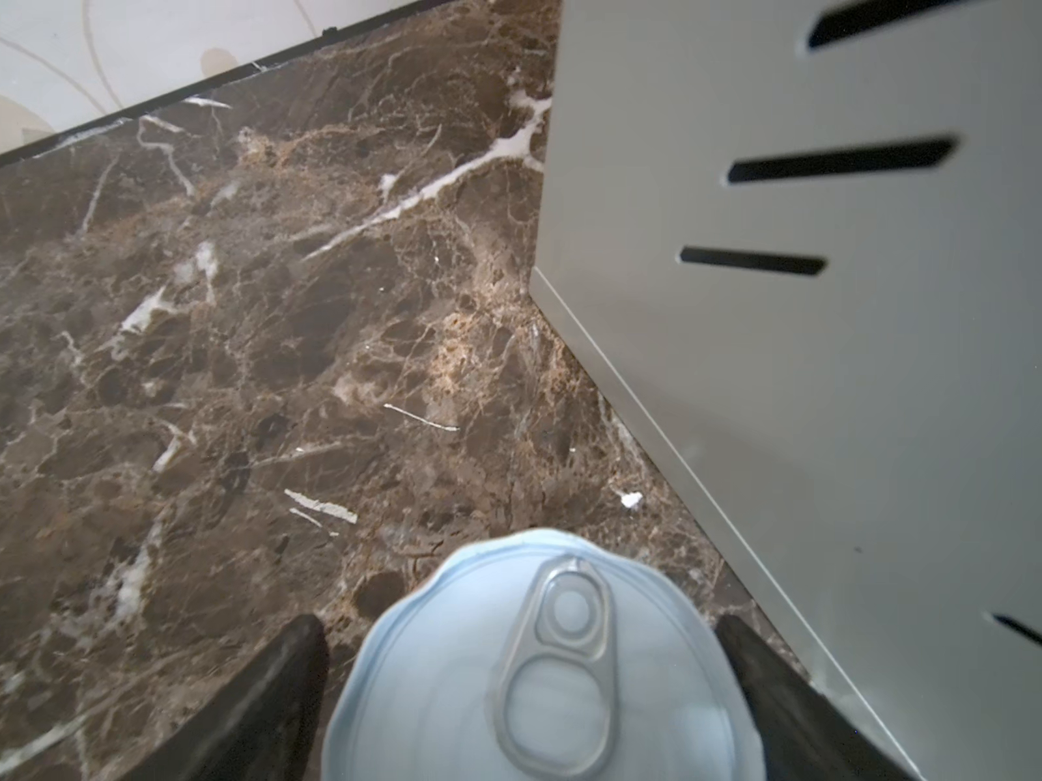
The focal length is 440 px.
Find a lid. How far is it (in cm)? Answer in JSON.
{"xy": [546, 665], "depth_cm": 7.8}
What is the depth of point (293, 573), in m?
0.138
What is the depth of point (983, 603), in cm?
7.1
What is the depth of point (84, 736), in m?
0.123
